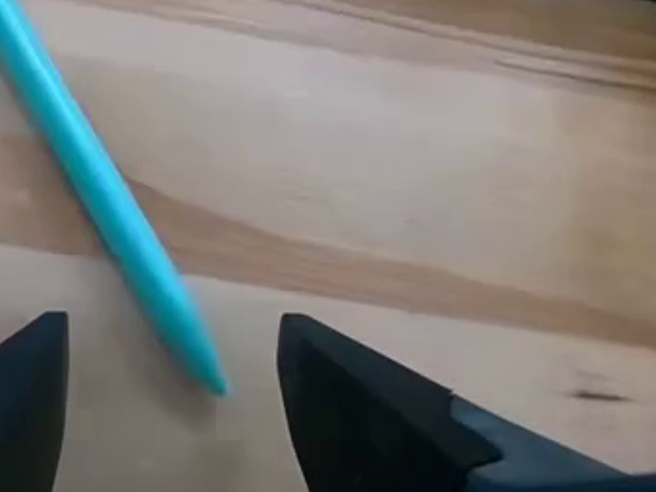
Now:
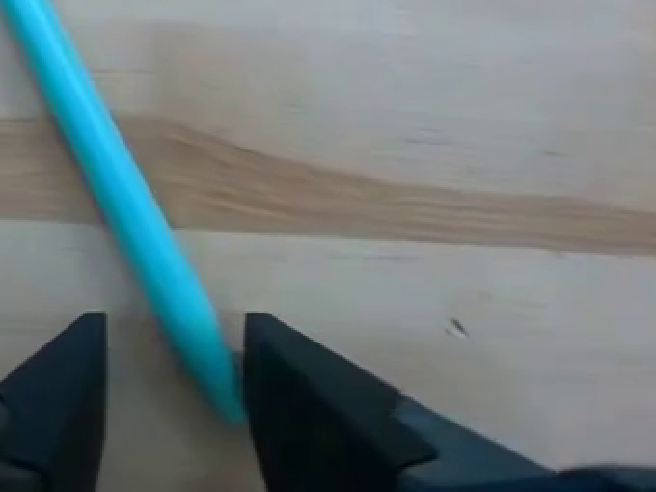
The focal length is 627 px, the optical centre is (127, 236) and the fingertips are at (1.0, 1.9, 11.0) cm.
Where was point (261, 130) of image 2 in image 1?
[170, 171]
